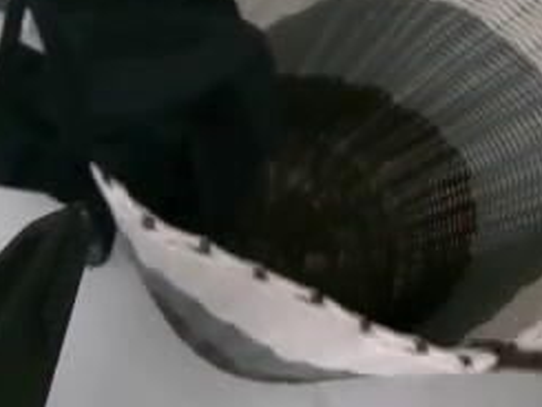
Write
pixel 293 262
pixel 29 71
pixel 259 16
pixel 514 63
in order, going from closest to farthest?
pixel 29 71 → pixel 259 16 → pixel 514 63 → pixel 293 262

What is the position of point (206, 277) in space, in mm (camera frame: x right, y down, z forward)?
(-37, 44, 429)

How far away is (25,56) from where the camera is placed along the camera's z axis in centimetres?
41.3

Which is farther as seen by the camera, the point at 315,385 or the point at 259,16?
the point at 315,385

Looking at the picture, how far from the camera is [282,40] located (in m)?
0.642

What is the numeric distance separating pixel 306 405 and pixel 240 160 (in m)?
0.451

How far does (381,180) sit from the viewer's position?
2.862ft

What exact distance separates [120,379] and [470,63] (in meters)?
0.491

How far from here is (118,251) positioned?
31.48 inches

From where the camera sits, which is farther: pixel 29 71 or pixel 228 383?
pixel 228 383

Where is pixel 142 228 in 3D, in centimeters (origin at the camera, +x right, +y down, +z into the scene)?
(-7.0, 1.4, 40.1)

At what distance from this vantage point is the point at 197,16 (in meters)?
0.393

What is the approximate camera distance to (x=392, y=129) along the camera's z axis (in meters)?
0.823

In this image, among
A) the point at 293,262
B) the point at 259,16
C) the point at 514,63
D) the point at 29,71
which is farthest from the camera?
the point at 293,262

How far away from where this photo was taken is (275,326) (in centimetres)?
46.7

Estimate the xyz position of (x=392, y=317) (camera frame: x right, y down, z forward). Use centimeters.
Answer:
(14.2, 13.1, 81.9)

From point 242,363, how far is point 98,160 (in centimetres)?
32.8

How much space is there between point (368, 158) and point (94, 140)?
20.63 inches

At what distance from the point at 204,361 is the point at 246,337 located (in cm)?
27.7

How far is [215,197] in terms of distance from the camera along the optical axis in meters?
0.476

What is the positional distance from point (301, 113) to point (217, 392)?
1.072 ft

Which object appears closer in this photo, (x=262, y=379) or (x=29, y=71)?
(x=29, y=71)

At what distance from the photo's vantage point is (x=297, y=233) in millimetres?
862
